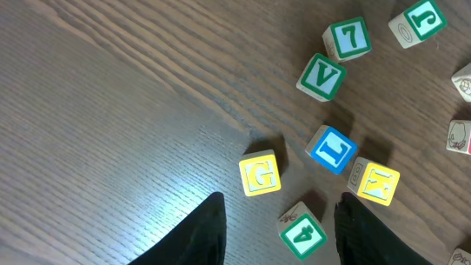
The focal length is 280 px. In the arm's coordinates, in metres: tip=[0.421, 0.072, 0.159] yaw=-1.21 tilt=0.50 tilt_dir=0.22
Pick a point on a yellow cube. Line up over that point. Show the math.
Yellow cube: pixel (257, 163)
Going straight down, the gripper lands at: (263, 156)
Offset right in the picture ≈ -0.004 m
Offset up in the picture ≈ -0.006 m
Picture right, in the arm's axes = (cos(yaw), sin(yaw)) = (cos(-1.21), sin(-1.21)) = (0.353, -0.936)
Picture up, in the arm's axes = (-sin(yaw), cos(yaw)) = (0.936, 0.353)
Move = offset right * picture right + offset up * picture up = -0.004 * (0.353, -0.936) + (-0.006) * (0.936, 0.353) = (-0.007, 0.002) m
Goal = tip + move = (0.421, 0.072) + (-0.007, 0.002) = (0.414, 0.074) m
Distance to move = sqrt((-0.007)^2 + 0.002^2) = 0.007 m
Lined up before moving (within 0.02 m)? 0.007 < 0.02, so yes
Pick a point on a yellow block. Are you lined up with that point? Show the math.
Yellow block: pixel (381, 177)
Going straight down, the gripper lands at: (263, 156)
Offset right in the picture ≈ 0.099 m
Offset up in the picture ≈ -0.017 m
Picture right, in the arm's axes = (cos(yaw), sin(yaw)) = (cos(-1.21), sin(-1.21)) = (0.353, -0.936)
Picture up, in the arm's axes = (-sin(yaw), cos(yaw)) = (0.936, 0.353)
Move = offset right * picture right + offset up * picture up = 0.099 * (0.353, -0.936) + (-0.017) * (0.936, 0.353) = (0.019, -0.099) m
Goal = tip + move = (0.421, 0.072) + (0.019, -0.099) = (0.440, -0.027) m
Distance to move = sqrt(0.019^2 + (-0.099)^2) = 0.101 m
Lined up (within 0.02 m)? 0.101 >= 0.02, so no
